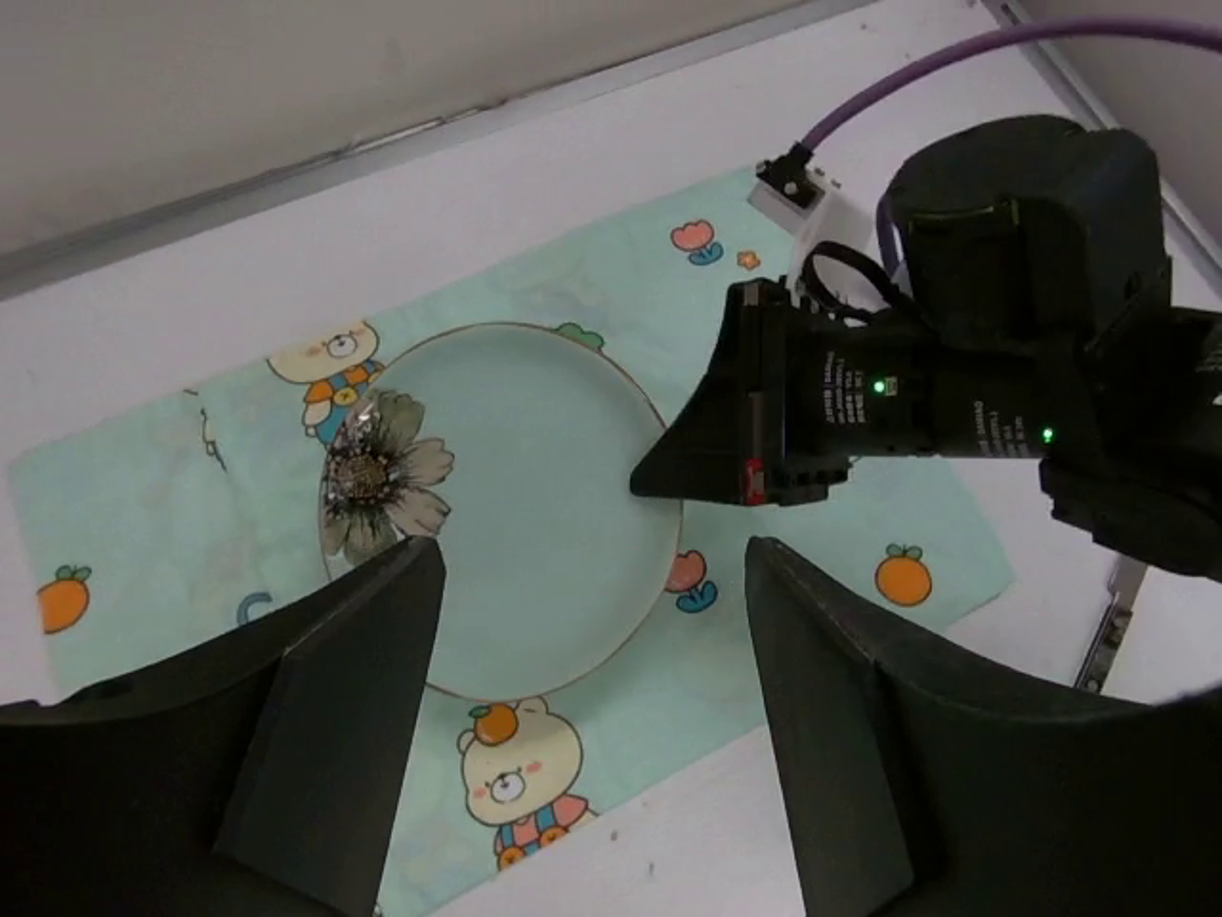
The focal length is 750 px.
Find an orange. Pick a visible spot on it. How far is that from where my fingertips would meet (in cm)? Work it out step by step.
Where the fingertips would meet: at (587, 551), depth ≈ 14.9 cm
Orange: at (65, 597), depth ≈ 45.1 cm
Ahead = object depth - fingertip depth = 45.1 - 14.9 = 30.2 cm
Right of the fingertips ≈ -33.1 cm
Down from the fingertips ≈ 6.2 cm
Straight-line distance = √(ahead² + right² + down²) = √(30.2² + (-33.1)² + 6.2²) = 45.2 cm
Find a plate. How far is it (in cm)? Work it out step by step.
Position in the image: (493, 444)
Edge pixels: (385, 371), (628, 637)
Apparent span = √((628 - 385)² + (637 - 371)²) = 360 px
Actual span ≈ 19.8 cm
Distance = focal length × actual span / apparent span = 750 × 19.8 / 360 = 41.2 cm
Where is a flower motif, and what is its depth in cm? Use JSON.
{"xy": [379, 476], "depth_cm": 41.3}
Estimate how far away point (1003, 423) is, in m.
0.268
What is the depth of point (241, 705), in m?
0.073
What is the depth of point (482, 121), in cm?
58.0
